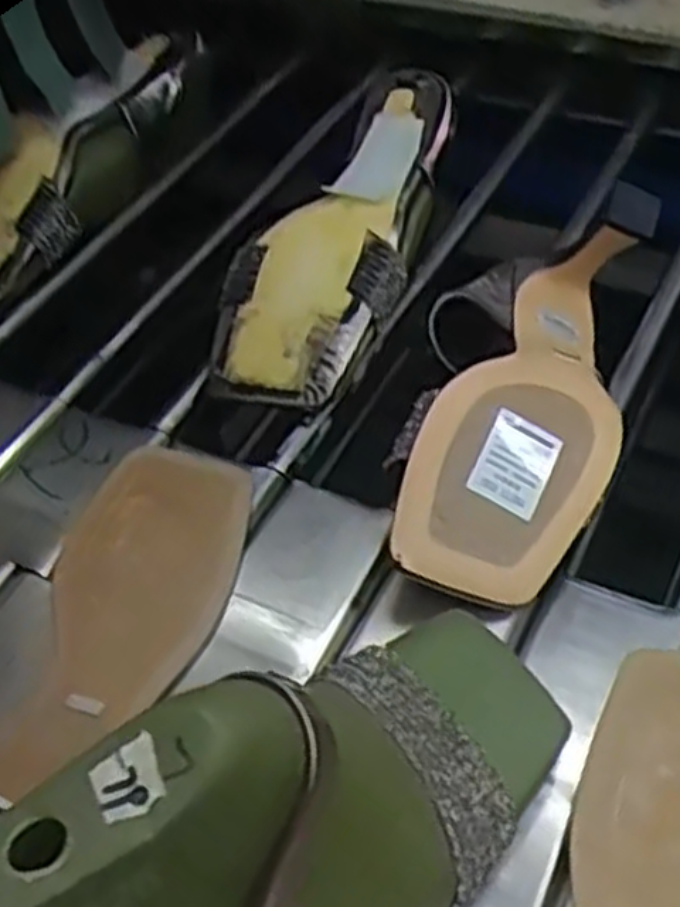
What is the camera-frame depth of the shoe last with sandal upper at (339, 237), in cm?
55.9
